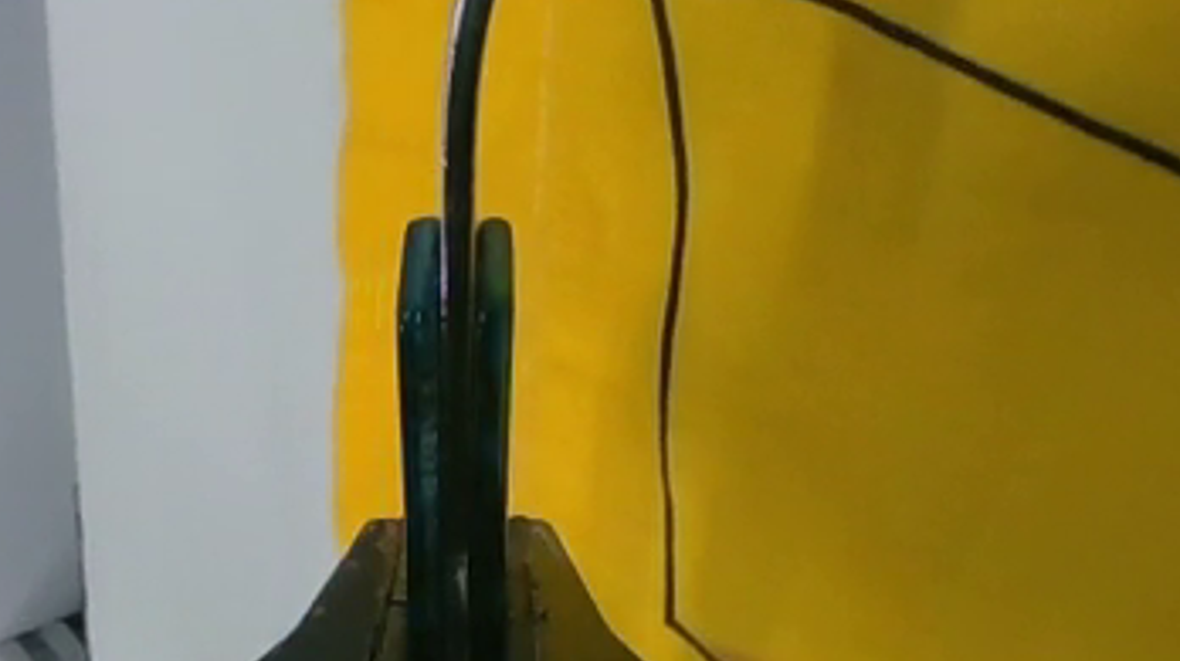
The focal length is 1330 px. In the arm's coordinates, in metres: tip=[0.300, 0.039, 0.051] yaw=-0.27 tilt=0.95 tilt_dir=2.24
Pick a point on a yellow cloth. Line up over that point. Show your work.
Yellow cloth: at (1079, 93)
Where the gripper would land: (671, 466)
Offset right in the image ≈ 0.047 m
Offset up in the image ≈ 0.052 m
Image right, in the arm's axes = (cos(yaw), sin(yaw)) = (cos(-0.27), sin(-0.27)) = (0.964, -0.267)
Image up, in the arm's axes = (-sin(yaw), cos(yaw)) = (0.267, 0.964)
Move = offset right × image right + offset up × image up = 0.047 × (0.964, -0.267) + 0.052 × (0.267, 0.964) = (0.059, 0.038) m
Goal = tip + move = (0.300, 0.039) + (0.059, 0.038) = (0.359, 0.077) m
Distance to move = √(0.059² + 0.038²) = 0.070 m
Lined up before the move (within 0.02 m)? 0.070 ≥ 0.02, so no
